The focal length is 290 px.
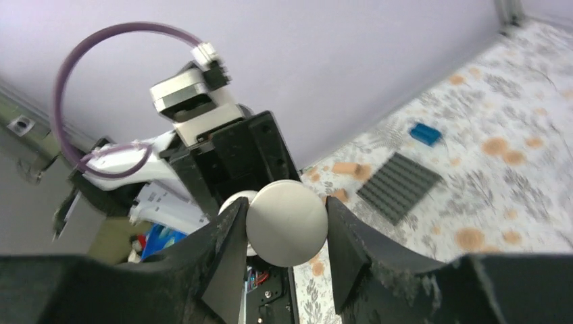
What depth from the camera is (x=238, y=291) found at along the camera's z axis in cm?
11.3

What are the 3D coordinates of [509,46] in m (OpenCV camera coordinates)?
(0.477, -0.258, 0.625)

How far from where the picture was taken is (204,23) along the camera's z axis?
65.1cm

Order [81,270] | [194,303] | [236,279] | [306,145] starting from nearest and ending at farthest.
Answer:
[81,270] < [194,303] < [236,279] < [306,145]

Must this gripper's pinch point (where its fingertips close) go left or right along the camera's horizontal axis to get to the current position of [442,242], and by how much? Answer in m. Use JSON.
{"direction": "right", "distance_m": 0.252}

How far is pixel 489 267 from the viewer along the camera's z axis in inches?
1.30

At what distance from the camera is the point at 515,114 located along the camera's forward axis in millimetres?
524

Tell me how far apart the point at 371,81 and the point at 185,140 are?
62.8 cm

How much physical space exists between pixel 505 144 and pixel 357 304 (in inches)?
21.98

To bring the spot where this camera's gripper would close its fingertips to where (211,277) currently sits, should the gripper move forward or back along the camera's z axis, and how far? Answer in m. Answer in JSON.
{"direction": "back", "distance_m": 0.072}

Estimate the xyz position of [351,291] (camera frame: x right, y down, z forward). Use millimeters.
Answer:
(19, 38, 87)

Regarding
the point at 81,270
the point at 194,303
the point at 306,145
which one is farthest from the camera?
the point at 306,145

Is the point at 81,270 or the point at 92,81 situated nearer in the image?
the point at 81,270

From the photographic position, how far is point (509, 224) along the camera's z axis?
1.402 feet

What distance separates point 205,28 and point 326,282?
1.990 feet

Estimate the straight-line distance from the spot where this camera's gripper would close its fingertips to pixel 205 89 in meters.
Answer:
0.131

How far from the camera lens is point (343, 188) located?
2.278 ft

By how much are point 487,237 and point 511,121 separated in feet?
0.759

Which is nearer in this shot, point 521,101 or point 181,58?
point 521,101

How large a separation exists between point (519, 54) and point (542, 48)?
36 millimetres

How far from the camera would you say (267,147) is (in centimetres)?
25.8

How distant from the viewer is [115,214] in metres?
0.524

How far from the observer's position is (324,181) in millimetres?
755

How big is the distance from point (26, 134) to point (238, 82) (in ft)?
1.666

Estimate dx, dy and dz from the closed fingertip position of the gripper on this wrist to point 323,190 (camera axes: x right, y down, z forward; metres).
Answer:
(0.087, 0.044, 0.589)

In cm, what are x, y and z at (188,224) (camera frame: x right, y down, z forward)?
(-19.8, 11.6, 57.2)
